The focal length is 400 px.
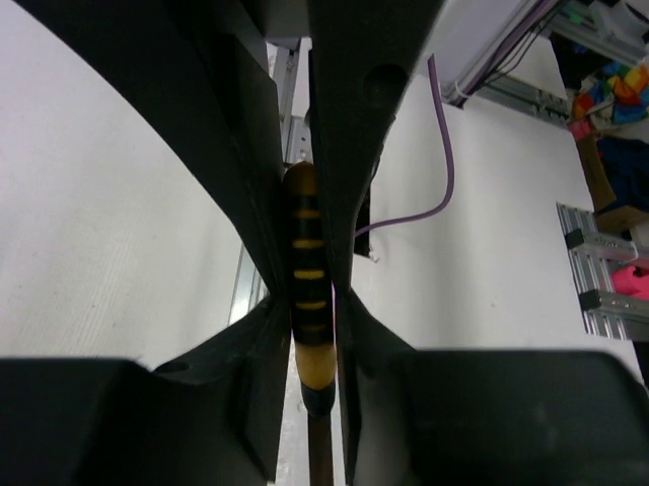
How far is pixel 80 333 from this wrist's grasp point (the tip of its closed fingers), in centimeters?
32.6

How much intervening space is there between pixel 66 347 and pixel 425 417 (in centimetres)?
42.4

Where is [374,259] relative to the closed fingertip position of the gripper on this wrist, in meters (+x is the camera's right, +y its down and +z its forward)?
(0.069, -0.001, 0.380)

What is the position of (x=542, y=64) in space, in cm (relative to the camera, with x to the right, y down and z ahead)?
(54.1, -46.4, 98.6)

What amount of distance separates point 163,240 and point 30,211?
0.432 feet

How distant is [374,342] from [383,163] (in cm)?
54.9

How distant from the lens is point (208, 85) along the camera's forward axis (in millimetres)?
67

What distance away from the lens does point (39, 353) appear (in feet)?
1.16

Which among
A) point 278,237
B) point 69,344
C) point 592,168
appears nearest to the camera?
point 278,237

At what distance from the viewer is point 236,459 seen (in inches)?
2.64

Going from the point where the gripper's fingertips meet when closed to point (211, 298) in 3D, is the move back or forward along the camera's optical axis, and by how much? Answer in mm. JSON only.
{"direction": "forward", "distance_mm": 283}

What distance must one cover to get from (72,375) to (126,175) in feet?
1.59

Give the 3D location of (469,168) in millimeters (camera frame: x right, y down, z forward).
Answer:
(247, -139, 690)

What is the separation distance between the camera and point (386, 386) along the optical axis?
0.108 ft

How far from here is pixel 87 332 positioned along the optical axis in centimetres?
37.5

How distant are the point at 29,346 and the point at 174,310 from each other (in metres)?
0.13

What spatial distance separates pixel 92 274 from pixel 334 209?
38.6cm

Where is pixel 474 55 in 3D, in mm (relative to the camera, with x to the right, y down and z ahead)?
(263, -347, 703)

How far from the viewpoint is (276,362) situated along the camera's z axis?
98mm

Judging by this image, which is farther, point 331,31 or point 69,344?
point 69,344

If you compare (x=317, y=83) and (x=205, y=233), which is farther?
(x=205, y=233)

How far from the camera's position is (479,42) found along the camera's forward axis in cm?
68.3

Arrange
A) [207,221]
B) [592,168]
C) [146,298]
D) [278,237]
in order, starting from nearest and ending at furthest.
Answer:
1. [278,237]
2. [146,298]
3. [207,221]
4. [592,168]

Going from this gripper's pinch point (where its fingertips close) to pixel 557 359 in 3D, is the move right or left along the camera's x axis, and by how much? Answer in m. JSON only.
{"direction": "right", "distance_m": 0.025}

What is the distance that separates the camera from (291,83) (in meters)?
0.61

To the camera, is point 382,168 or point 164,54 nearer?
point 164,54

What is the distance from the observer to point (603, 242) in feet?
2.28
